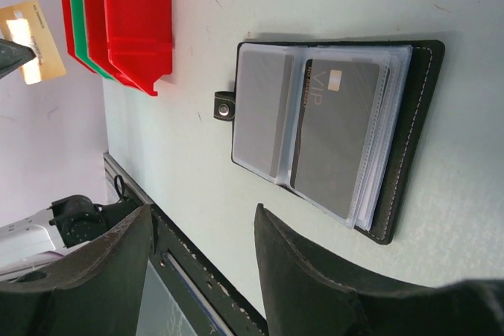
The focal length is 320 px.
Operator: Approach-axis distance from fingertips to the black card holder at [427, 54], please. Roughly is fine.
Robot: about 5 centimeters
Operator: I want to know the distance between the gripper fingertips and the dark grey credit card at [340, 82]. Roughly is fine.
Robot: about 11 centimeters
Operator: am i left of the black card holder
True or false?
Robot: true
